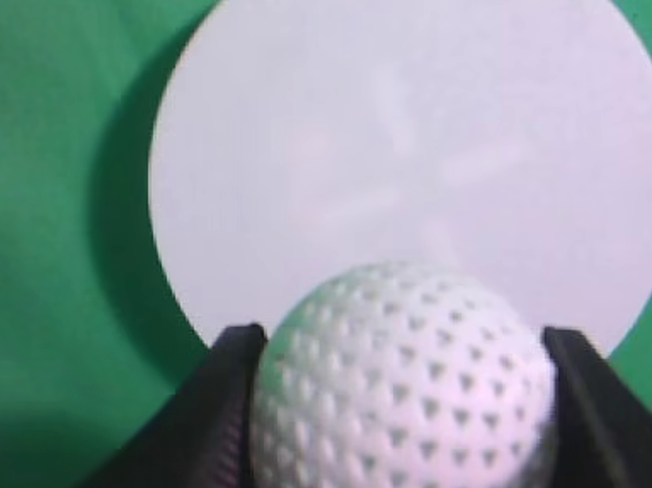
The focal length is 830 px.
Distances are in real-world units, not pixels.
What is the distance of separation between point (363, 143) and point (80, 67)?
0.242 feet

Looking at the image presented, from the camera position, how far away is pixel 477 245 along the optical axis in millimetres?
191

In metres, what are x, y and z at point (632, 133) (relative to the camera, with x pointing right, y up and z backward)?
(0.070, 0.025, -0.185)

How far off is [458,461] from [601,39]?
0.124 metres

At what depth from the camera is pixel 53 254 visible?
21.4cm

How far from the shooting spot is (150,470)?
0.276 ft

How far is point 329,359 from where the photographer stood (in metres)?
0.097

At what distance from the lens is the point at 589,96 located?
0.184 m

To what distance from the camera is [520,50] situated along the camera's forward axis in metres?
0.184

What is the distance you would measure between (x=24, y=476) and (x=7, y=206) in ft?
0.221

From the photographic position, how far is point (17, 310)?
0.713 feet

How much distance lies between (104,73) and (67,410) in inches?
3.29

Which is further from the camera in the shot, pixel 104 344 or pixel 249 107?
pixel 104 344

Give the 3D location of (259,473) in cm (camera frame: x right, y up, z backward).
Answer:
(-0.7, -2.6, -10.0)

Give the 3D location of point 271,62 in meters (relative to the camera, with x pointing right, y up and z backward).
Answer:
(-0.012, 0.041, -0.188)

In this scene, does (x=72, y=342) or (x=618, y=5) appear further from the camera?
(x=72, y=342)

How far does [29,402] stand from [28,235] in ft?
0.136

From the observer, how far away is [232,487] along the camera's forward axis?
91 mm

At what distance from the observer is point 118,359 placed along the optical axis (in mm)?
214
